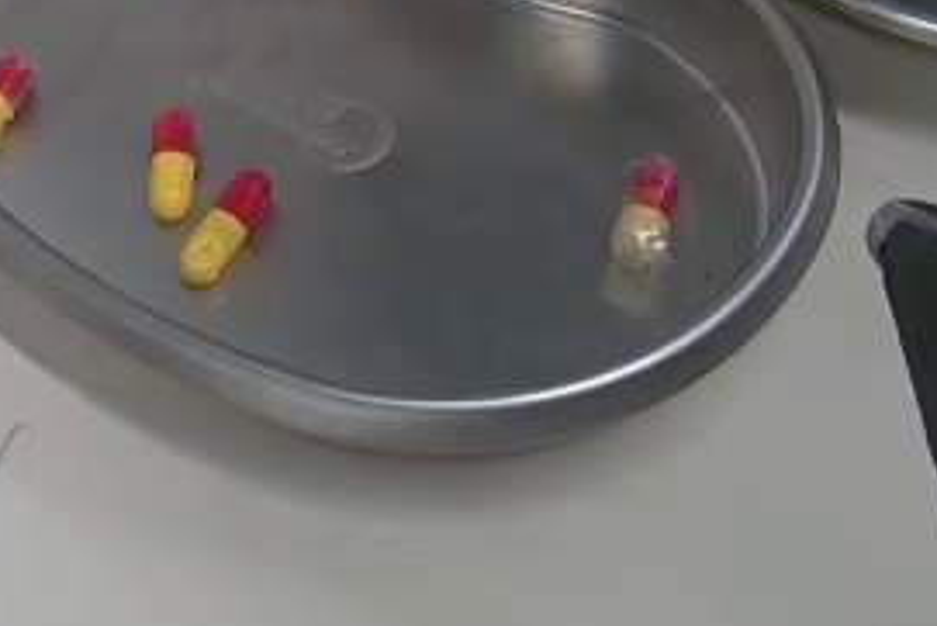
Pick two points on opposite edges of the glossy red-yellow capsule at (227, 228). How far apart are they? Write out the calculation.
Real size: about 2.2 cm
Endpoints: (187, 283), (266, 178)
Size in the image = sqrt((266 - 187)^2 + (283 - 178)^2) = 131 px
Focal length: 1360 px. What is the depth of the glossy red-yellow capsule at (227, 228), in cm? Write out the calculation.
Depth = focal length * real size / size in the image = 1360 * 2.2 / 131 = 22.8 cm
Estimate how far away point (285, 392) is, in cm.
18.2
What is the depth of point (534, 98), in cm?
23.4
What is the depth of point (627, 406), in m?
0.18
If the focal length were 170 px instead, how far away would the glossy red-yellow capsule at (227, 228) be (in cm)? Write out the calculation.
Depth = focal length * real size / size in the image = 170 * 2.2 / 131 = 2.9 cm
